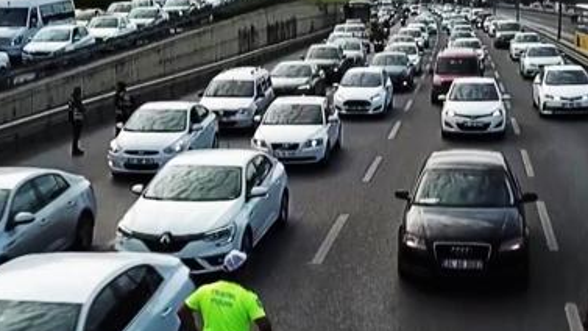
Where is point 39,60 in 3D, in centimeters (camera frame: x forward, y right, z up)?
(3374, -914, 379)

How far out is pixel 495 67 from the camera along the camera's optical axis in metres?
46.2

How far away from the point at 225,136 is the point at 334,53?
15389 mm

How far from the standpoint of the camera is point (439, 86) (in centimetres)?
3203

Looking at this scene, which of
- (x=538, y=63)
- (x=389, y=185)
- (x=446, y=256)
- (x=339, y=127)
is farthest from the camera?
(x=538, y=63)

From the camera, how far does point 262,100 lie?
2743cm

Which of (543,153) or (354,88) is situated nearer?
(543,153)

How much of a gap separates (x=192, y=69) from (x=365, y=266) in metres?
29.8

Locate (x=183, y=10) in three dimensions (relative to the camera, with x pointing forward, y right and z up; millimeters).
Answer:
(51381, -6099, 8578)

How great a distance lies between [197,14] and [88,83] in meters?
17.2

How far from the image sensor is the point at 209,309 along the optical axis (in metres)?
7.38

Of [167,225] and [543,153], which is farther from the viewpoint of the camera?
[543,153]

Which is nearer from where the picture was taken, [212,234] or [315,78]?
[212,234]

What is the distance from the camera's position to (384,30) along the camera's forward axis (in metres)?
71.7

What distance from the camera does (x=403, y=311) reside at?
1103cm

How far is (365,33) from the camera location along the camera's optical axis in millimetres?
59660

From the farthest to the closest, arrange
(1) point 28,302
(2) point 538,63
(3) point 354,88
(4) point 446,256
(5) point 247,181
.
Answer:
(2) point 538,63 → (3) point 354,88 → (5) point 247,181 → (4) point 446,256 → (1) point 28,302

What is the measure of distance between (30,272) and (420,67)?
3966cm

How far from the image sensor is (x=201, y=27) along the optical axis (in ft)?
157

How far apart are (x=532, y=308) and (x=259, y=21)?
49063 mm

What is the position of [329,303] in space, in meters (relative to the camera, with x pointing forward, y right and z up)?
(11.40, 0.45, -1.72)

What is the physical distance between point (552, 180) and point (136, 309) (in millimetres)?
12274

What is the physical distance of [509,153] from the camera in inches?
860
